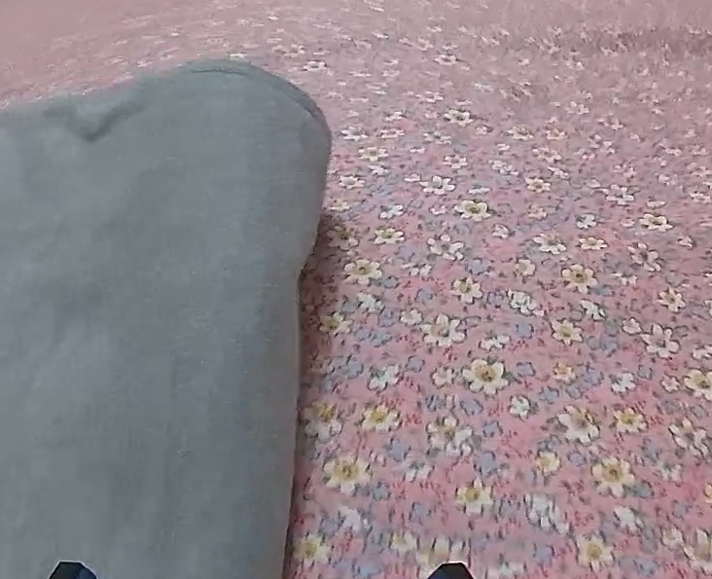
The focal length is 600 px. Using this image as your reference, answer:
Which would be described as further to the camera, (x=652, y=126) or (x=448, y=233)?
(x=652, y=126)

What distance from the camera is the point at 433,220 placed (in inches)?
7.84

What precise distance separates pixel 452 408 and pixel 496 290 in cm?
4.4

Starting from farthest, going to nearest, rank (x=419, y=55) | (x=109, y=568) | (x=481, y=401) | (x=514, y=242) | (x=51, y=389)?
(x=419, y=55), (x=514, y=242), (x=481, y=401), (x=51, y=389), (x=109, y=568)

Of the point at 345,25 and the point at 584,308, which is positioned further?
the point at 345,25

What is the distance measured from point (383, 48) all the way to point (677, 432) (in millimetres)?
239

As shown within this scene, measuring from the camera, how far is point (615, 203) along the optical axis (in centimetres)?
20.1

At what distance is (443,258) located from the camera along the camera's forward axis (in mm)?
187

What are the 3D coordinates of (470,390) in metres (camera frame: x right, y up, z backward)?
(0.030, -0.025, -0.153)

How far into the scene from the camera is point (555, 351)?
6.26 inches

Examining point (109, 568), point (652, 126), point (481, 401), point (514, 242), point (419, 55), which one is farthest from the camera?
point (419, 55)

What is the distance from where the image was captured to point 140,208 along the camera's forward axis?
0.504ft

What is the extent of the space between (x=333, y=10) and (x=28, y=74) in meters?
0.218

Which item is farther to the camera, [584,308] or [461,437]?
[584,308]

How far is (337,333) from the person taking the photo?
170 millimetres

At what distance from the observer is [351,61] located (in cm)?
29.2

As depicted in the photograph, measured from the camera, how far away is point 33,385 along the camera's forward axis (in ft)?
0.420

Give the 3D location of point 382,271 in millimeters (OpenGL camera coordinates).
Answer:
(8, 6, -185)

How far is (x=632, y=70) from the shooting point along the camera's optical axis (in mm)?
275

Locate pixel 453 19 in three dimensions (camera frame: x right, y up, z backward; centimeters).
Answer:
(6.1, 16.0, -32.4)

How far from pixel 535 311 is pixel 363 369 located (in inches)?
2.11

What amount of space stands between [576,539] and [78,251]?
0.479ft

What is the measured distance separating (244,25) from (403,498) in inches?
12.55
